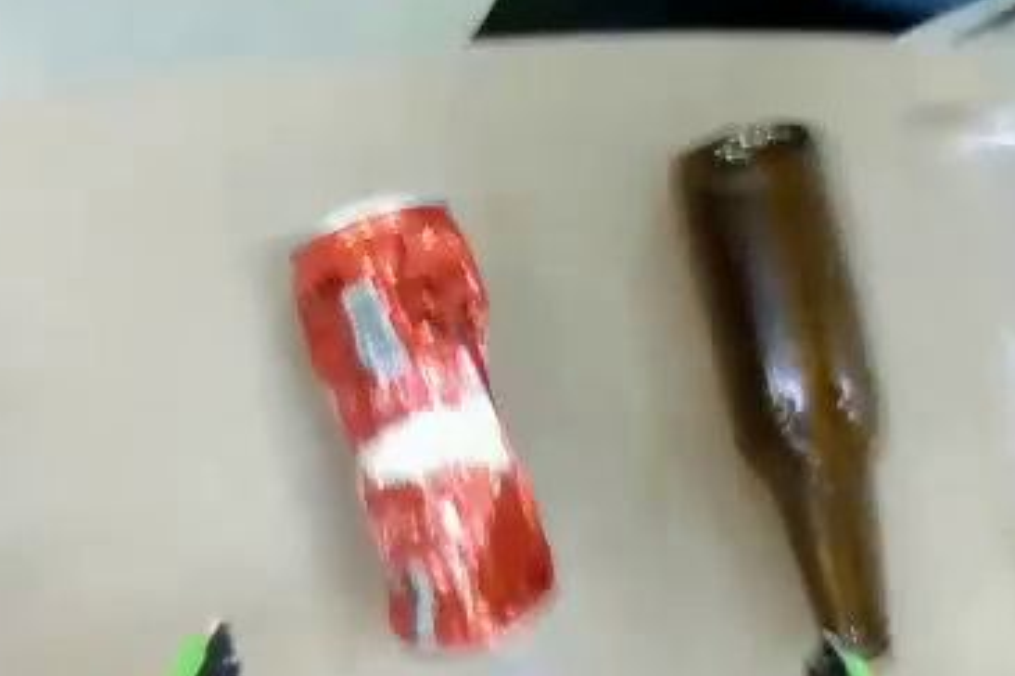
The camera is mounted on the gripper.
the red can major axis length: 13 centimeters
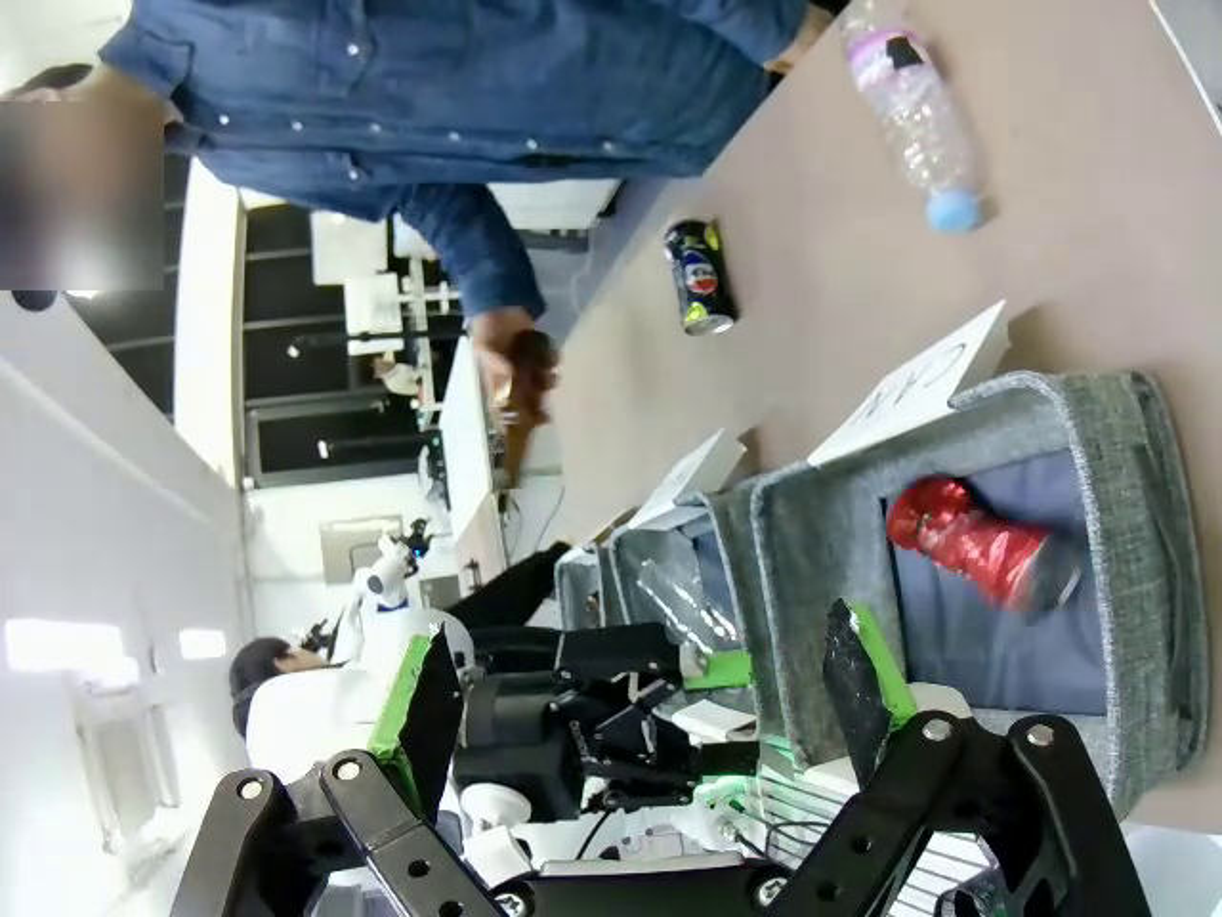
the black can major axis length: 12 centimeters
